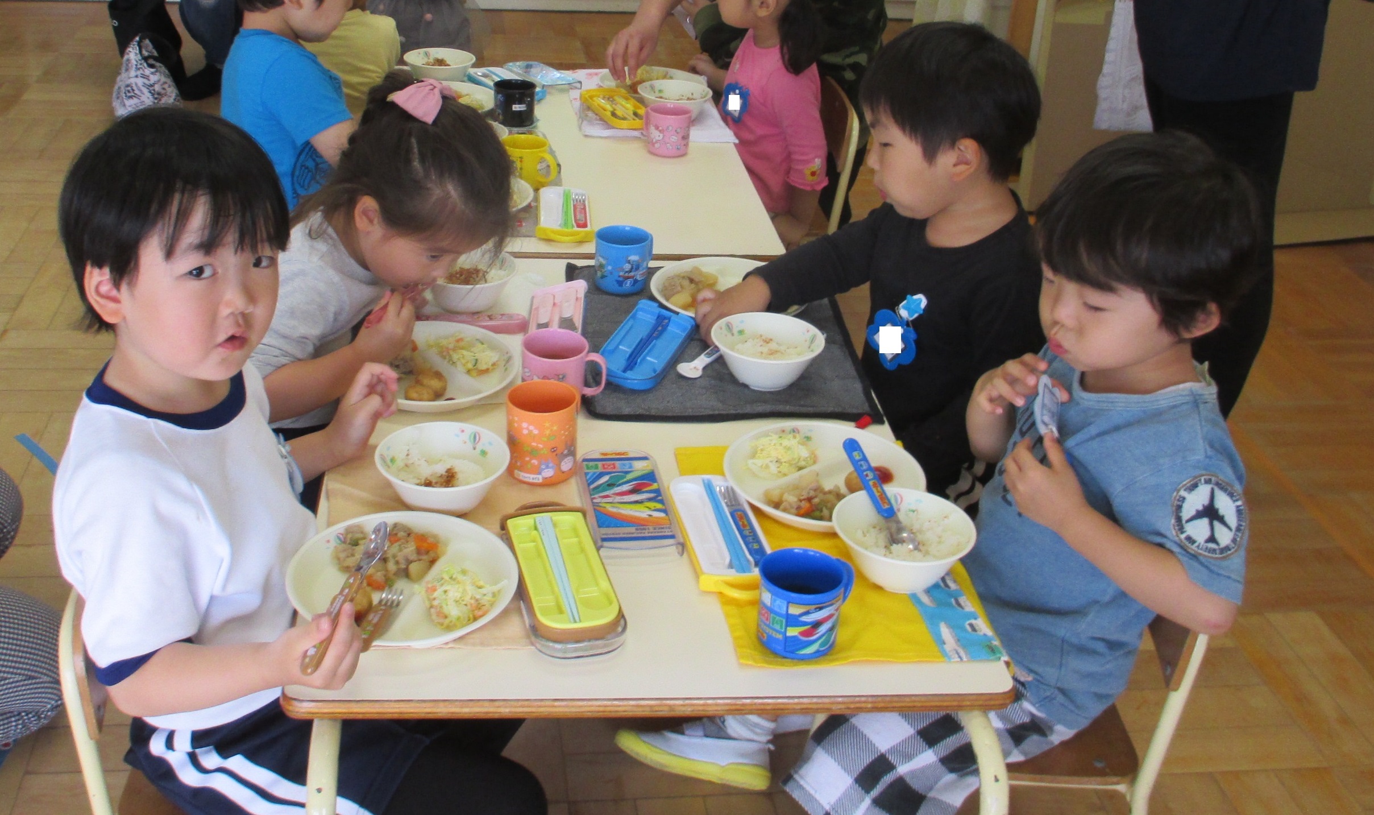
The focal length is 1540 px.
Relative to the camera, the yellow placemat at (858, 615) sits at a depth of 129.8 centimeters.
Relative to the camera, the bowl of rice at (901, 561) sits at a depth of 128.9 centimeters.
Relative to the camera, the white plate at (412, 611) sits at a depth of 126.6 centimeters.
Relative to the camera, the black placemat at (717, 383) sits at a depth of 162.3 centimeters.
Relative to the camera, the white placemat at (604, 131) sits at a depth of 235.9 centimeters.
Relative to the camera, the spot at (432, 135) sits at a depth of 160.2 centimeters.
